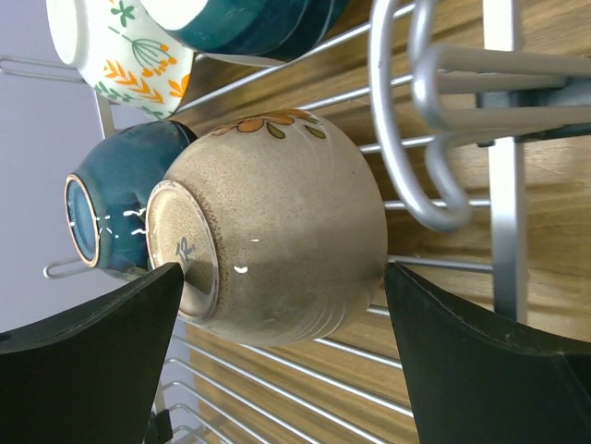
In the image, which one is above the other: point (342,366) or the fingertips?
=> the fingertips
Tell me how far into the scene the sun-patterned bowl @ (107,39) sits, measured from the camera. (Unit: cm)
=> 20.9 cm
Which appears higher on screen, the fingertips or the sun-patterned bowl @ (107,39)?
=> the sun-patterned bowl @ (107,39)
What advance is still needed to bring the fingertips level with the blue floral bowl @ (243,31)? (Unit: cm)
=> 6.3 cm
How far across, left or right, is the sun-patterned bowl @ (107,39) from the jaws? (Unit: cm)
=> 10.5 cm to the left
